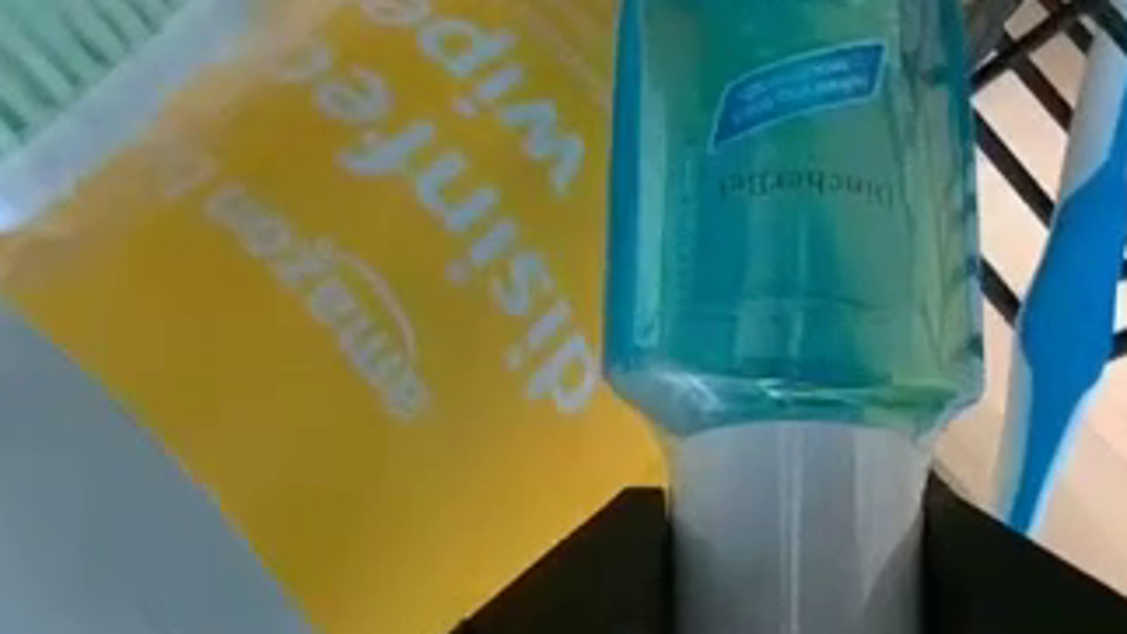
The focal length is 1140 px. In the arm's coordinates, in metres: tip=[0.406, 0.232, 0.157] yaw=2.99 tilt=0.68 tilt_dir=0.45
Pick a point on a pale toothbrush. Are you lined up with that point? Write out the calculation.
Pale toothbrush: at (1069, 313)
Going straight down, the gripper lands at: (1049, 188)
Gap right in the picture ≈ 0.010 m
Gap up in the picture ≈ -0.006 m
Picture right, in the arm's axes = (cos(yaw), sin(yaw)) = (cos(2.99), sin(2.99)) = (-0.989, 0.151)
Picture up, in the arm's axes = (-sin(yaw), cos(yaw)) = (-0.151, -0.989)
Move = gap right × picture right + gap up × picture up = 0.010 × (-0.989, 0.151) + (-0.006) × (-0.151, -0.989) = (-0.009, 0.007) m
New position = tip + move = (0.406, 0.232) + (-0.009, 0.007) = (0.397, 0.239) m
Distance to move = √((-0.009)² + 0.007²) = 0.011 m
Lined up (within 0.02 m)? 0.011 < 0.02, so yes
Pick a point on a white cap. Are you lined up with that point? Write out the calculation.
White cap: at (796, 492)
Going straight down, the gripper lands at: (1049, 188)
Gap right in the picture ≈ 0.005 m (measured in the arm's xy plane; from this camera angle, the point appears left of the landing spot)
Gap up in the picture ≈ 0.017 m (measured in the arm's xy plane; from this camera angle, the point appears below the landing spot)
Picture right, in the arm's axes = (cos(yaw), sin(yaw)) = (cos(2.99), sin(2.99)) = (-0.989, 0.151)
Picture up, in the arm's axes = (-sin(yaw), cos(yaw)) = (-0.151, -0.989)
Move = gap right × picture right + gap up × picture up = 0.005 × (-0.989, 0.151) + 0.017 × (-0.151, -0.989) = (-0.008, -0.016) m
New position = tip + move = (0.406, 0.232) + (-0.008, -0.016) = (0.398, 0.216) m
Distance to move = √((-0.008)² + (-0.016)²) = 0.018 m
Lined up (within 0.02 m)? 0.018 < 0.02, so yes
